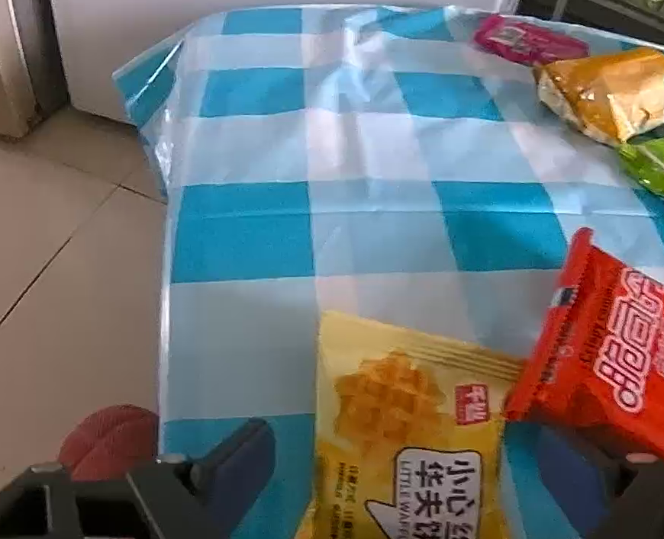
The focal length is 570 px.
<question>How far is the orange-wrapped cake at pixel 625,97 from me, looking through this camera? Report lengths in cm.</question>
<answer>Around 26.8 centimetres</answer>
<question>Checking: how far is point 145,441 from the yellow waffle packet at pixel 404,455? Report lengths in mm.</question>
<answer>Around 286 millimetres</answer>
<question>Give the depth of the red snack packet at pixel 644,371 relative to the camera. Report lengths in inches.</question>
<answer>Around 6.5 inches</answer>
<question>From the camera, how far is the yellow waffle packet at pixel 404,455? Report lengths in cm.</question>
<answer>Around 15.2 centimetres</answer>
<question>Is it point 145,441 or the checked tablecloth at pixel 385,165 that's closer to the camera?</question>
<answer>The checked tablecloth at pixel 385,165</answer>
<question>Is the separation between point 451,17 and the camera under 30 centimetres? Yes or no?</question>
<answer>No</answer>
